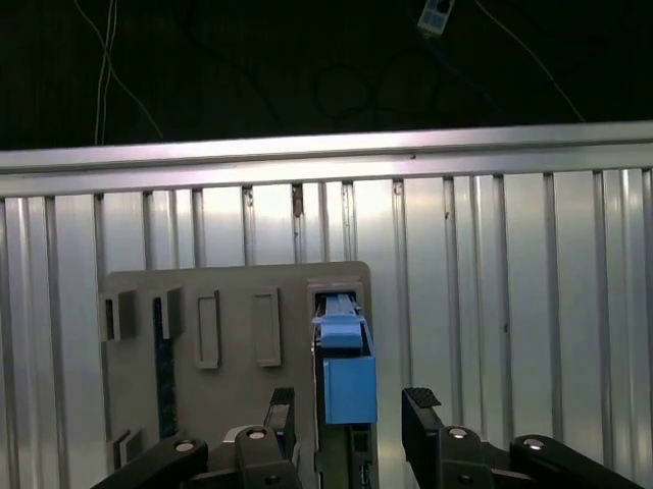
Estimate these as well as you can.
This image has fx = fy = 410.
the ribbed bench at pixel <510, 307> range from camera (m) = 0.324
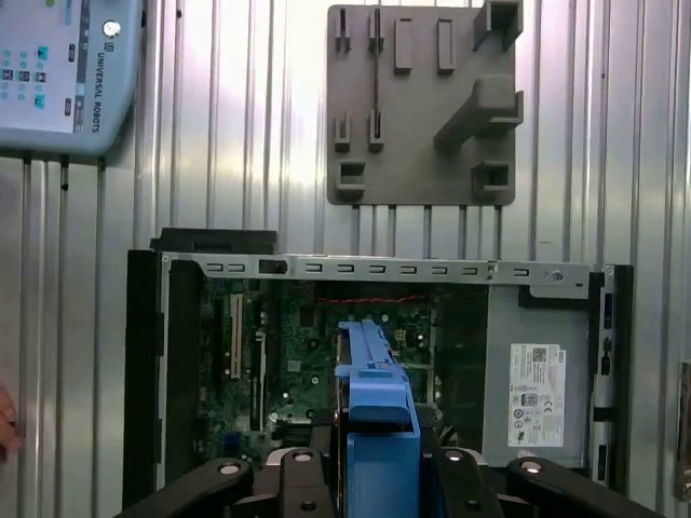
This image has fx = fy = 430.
pixel <40, 72> range from camera (m) = 0.434
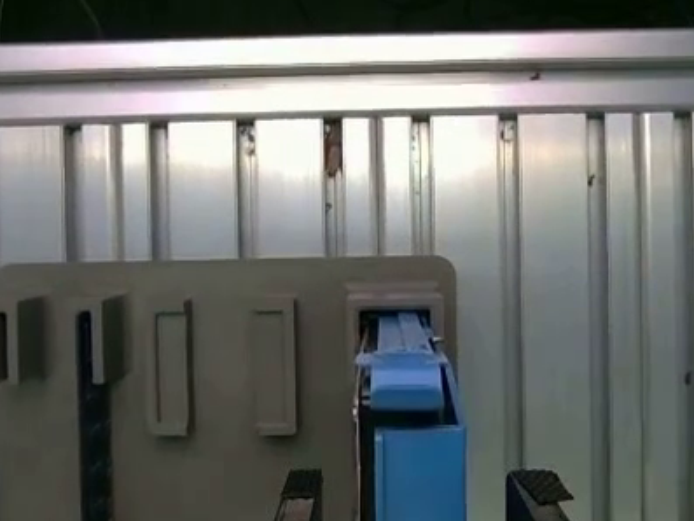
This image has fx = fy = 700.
pixel <191, 186> range from camera (m) = 0.322
